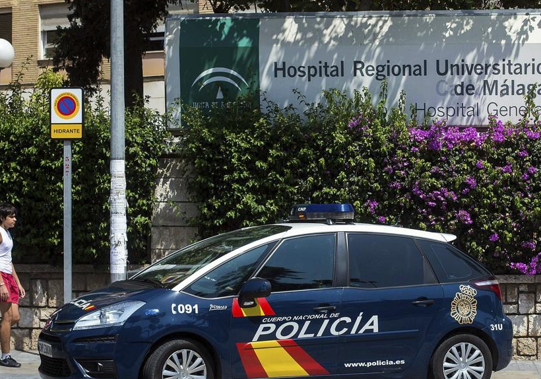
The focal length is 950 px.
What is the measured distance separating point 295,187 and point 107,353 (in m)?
3.99

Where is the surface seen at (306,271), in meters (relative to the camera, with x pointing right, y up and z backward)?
(0.32, -0.73, -8.38)

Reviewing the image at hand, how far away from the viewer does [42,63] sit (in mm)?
27180

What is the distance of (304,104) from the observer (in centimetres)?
1190

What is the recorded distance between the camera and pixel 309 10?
15001 mm

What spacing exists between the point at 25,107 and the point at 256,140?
3152 mm

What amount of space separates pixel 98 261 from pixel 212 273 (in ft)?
13.0

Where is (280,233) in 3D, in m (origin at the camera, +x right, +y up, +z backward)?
(0.09, -0.39, -8.54)

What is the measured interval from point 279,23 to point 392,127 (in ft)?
6.93

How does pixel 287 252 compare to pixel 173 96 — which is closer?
pixel 287 252

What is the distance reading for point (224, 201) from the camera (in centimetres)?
1131

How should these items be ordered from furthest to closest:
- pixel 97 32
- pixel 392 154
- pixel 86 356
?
pixel 97 32, pixel 392 154, pixel 86 356

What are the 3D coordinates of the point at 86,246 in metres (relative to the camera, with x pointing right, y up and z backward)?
(-2.26, -0.70, -11.75)

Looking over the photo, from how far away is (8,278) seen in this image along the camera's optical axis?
35.3 feet

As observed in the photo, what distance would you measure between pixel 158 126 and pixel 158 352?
4451 millimetres

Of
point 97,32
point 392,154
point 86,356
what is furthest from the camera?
point 97,32

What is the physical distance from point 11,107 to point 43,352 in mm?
4664

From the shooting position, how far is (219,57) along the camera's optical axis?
12152 mm

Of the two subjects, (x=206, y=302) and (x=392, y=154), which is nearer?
(x=206, y=302)

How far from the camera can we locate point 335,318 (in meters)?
8.27

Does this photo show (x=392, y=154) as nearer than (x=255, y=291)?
No

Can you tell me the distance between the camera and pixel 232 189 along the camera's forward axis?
37.1 feet

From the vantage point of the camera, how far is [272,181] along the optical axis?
11.3 metres
